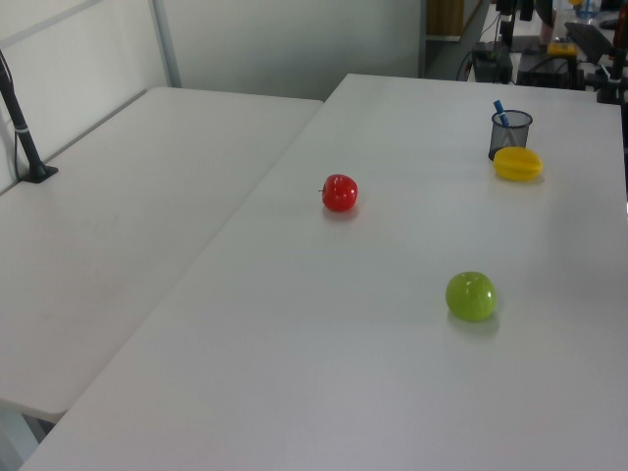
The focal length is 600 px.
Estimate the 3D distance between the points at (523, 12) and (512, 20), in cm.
9.5
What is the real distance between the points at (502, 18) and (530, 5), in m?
0.100
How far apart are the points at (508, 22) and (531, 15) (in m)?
0.101
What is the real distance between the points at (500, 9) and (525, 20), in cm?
12.7
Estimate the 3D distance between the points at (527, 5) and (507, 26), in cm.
10.0
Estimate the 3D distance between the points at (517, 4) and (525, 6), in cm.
9.2
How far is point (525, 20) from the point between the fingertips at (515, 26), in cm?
4.4
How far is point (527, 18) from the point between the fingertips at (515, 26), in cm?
4.4
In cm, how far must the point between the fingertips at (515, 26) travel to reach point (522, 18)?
4.4
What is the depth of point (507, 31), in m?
1.056
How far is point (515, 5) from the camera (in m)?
1.031
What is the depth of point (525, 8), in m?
1.114
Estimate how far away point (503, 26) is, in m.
1.055
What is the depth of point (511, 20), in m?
1.048
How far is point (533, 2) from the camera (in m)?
1.100
